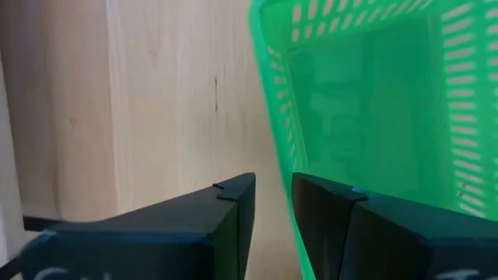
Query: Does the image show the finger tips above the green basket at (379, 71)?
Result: No.
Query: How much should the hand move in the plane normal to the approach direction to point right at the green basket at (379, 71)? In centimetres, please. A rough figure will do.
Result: Move the gripper 7 centimetres right and 4 centimetres up.
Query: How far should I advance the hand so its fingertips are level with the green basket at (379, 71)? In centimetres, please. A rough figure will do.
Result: Looks like 7 centimetres.
